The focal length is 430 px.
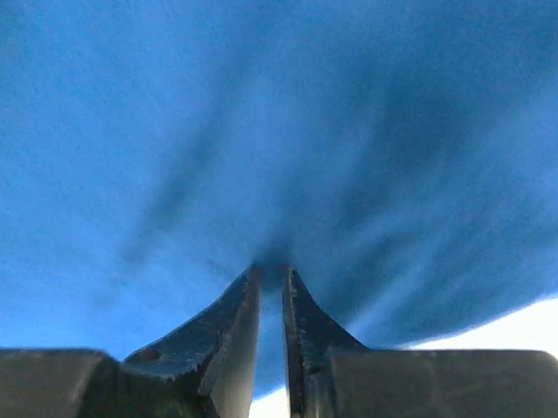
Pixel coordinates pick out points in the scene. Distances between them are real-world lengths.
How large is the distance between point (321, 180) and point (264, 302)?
0.057 m

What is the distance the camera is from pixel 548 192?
0.158m

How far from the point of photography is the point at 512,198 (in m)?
0.159

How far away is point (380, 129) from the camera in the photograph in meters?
0.133

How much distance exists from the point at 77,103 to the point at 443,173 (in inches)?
4.65

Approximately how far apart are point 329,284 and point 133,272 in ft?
0.247

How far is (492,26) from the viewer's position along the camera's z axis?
11.9 cm

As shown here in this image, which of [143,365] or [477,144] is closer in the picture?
[143,365]

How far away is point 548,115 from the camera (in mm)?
139

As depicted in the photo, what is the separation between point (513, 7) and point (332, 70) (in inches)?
2.02

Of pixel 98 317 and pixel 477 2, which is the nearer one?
pixel 477 2

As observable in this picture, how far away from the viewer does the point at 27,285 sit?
150 millimetres

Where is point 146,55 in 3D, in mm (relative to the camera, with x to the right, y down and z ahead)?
(-34, -39, 110)

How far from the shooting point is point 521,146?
0.146 metres

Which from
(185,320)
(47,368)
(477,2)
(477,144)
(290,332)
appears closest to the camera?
(47,368)

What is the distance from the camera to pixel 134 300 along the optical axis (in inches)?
6.29

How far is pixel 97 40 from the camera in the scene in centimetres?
10.6

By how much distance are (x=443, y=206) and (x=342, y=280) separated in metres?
0.048

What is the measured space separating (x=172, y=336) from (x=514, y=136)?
0.416 ft

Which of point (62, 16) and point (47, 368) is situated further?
point (62, 16)

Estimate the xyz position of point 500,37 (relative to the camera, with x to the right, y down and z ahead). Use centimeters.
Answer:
(6.3, -4.9, 12.1)

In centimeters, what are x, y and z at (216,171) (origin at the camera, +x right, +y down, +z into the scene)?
(-1.9, -1.2, 13.4)

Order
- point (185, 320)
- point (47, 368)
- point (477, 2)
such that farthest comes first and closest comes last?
point (185, 320)
point (477, 2)
point (47, 368)
